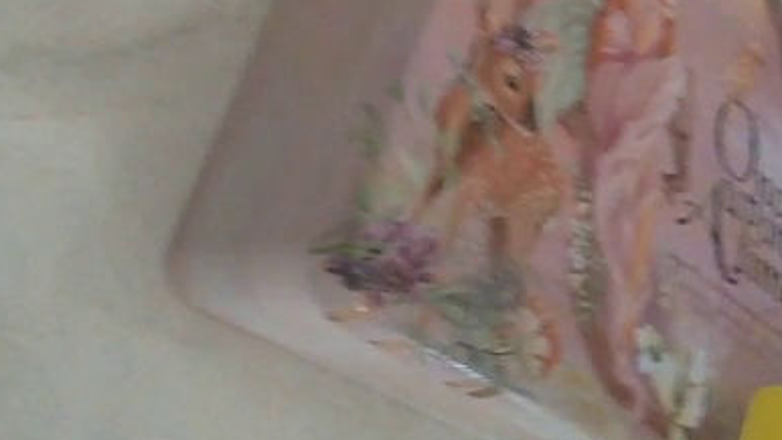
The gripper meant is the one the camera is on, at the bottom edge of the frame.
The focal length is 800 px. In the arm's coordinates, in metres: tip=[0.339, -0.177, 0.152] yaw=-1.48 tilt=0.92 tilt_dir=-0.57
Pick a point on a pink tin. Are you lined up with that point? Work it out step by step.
Pink tin: pixel (539, 177)
Where the gripper would land if lowered vertically: (1, 373)
Error right in the picture ~ 0.095 m
Error up in the picture ~ 0.046 m
Picture right, in the arm's axes = (cos(yaw), sin(yaw)) = (cos(-1.48), sin(-1.48)) = (0.091, -0.996)
Picture up, in the arm's axes = (-sin(yaw), cos(yaw)) = (0.996, 0.091)
Move = error right * picture right + error up * picture up = 0.095 * (0.091, -0.996) + 0.046 * (0.996, 0.091) = (0.054, -0.090) m
Goal = tip + move = (0.339, -0.177) + (0.054, -0.090) = (0.393, -0.267) m
Length of the move = sqrt(0.054**2 + (-0.090)**2) = 0.105 m
Lined up (within 0.02 m)? 0.105 >= 0.02, so no
